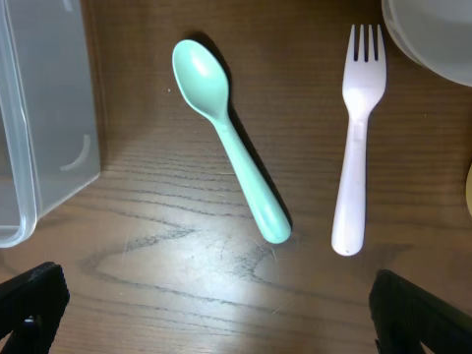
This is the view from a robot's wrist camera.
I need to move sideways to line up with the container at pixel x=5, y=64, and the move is nine centimetres to the left.
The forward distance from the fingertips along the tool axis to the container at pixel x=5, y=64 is eight centimetres.
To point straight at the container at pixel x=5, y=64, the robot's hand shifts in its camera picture up.
